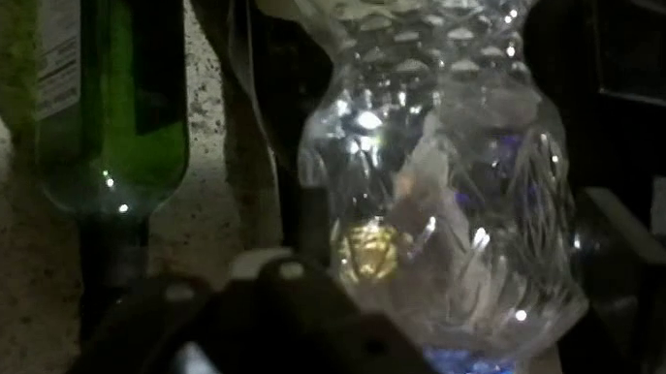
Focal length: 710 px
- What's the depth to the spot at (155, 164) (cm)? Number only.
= 33.3
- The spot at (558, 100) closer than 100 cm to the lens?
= Yes
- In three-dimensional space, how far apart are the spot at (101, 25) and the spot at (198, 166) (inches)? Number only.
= 4.8
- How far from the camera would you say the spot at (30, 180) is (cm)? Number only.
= 36.0
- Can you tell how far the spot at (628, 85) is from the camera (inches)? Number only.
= 20.4
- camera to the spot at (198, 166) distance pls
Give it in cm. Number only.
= 42.2
